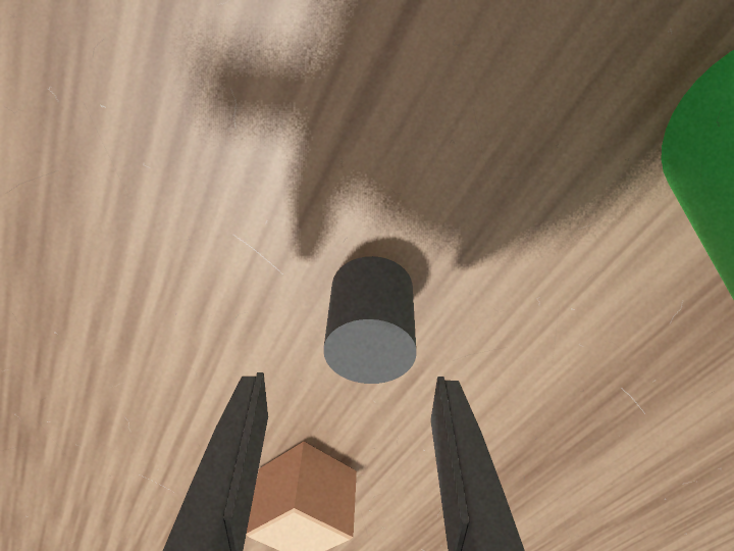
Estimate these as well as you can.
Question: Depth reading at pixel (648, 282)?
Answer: Roughly 18.2 cm

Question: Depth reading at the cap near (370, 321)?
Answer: Roughly 15.5 cm

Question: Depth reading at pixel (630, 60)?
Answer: Roughly 13.7 cm

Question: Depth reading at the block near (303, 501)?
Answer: Roughly 22.6 cm

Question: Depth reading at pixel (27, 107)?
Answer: Roughly 15.0 cm

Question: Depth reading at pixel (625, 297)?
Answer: Roughly 18.7 cm

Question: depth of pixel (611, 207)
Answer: Roughly 16.4 cm

